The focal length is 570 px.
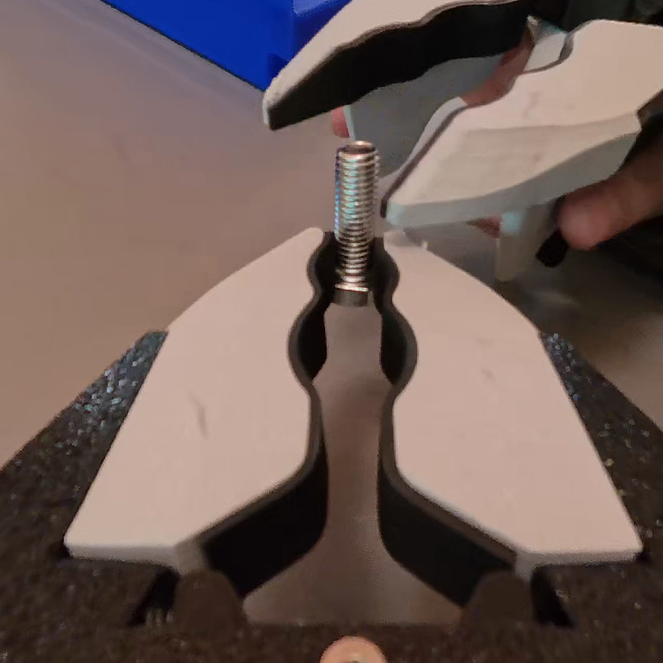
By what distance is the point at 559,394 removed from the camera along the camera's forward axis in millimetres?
82

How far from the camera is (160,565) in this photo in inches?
2.56

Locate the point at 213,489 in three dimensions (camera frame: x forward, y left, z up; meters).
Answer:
(0.072, 0.014, -0.019)

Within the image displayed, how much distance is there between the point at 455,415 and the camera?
0.261ft

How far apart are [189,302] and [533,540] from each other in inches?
6.75

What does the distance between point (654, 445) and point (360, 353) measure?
143mm

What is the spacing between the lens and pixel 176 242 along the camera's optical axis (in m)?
0.231

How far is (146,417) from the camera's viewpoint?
0.267 feet

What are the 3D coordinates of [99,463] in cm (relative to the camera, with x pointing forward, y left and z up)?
(7.5, 2.9, -1.6)

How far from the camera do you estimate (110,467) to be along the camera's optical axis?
0.075m

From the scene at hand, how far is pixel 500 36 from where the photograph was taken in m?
0.150

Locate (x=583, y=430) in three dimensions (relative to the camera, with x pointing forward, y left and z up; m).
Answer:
(0.077, -0.034, -0.013)

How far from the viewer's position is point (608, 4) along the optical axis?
148mm

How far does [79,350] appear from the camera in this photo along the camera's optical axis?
197mm
